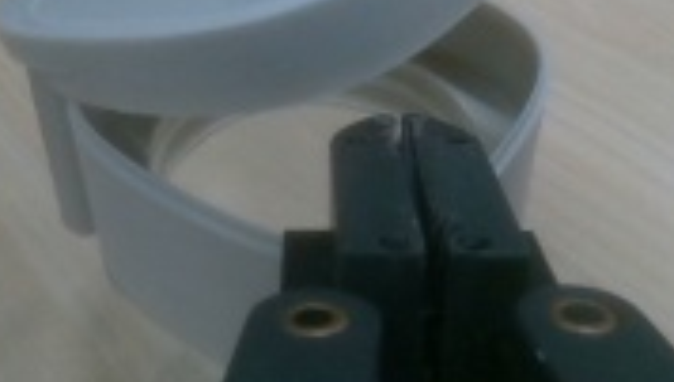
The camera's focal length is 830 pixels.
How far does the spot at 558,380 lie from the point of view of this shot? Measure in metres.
roughly 0.064 metres
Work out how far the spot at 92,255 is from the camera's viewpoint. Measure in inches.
roughly 9.6 inches
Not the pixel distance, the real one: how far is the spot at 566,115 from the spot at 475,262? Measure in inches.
roughly 8.9 inches
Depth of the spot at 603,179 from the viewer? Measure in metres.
roughly 0.269 metres
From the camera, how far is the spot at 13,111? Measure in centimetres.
roughly 28.9 centimetres
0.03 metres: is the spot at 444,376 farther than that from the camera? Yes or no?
yes
